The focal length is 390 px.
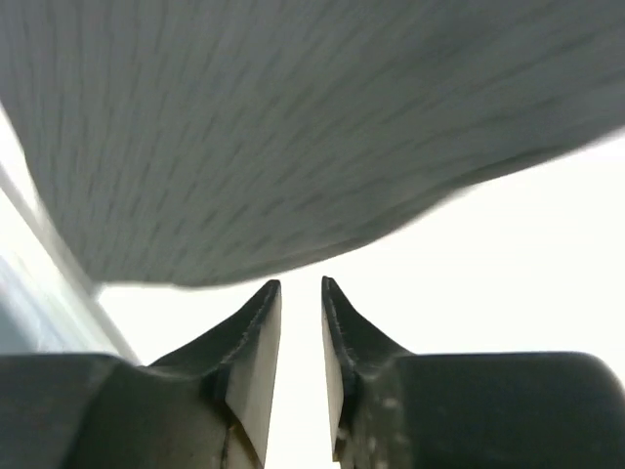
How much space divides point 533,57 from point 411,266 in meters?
0.124

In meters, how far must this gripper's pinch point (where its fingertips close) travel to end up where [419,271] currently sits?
0.108

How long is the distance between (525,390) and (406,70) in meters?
0.197

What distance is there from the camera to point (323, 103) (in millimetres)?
220

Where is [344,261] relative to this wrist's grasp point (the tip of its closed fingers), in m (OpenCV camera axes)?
(0.022, -0.002, 0.100)

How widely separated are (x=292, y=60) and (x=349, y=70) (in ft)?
0.110

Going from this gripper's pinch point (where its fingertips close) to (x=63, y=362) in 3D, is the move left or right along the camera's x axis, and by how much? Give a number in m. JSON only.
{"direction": "left", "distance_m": 0.018}

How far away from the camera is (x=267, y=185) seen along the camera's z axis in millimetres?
248

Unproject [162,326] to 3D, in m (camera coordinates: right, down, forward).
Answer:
(-0.132, 0.079, 0.327)

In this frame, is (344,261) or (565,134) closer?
(565,134)

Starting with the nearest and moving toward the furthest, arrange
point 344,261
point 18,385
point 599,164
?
1. point 18,385
2. point 599,164
3. point 344,261

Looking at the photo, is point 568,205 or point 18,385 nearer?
point 18,385

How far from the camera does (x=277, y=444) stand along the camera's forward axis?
33.0cm

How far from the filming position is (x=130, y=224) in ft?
0.983

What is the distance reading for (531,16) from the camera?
177mm

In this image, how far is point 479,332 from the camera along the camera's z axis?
236 millimetres

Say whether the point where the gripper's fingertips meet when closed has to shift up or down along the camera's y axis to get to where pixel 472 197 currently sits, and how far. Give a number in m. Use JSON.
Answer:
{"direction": "up", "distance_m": 0.039}

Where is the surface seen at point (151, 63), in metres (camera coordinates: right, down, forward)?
(-0.107, -0.110, 0.246)

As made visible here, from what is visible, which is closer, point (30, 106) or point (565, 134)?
point (565, 134)

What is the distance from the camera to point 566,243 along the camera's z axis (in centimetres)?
20.4

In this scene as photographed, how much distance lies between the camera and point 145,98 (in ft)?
0.843

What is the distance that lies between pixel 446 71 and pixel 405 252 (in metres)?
0.101

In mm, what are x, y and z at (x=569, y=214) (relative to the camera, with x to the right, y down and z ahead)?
(130, -10, 198)

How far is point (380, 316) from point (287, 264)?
7.1 centimetres

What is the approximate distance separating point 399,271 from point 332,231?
4.8 centimetres

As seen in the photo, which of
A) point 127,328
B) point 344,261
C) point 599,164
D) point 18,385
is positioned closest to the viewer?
point 18,385

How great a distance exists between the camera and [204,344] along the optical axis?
8.5 centimetres
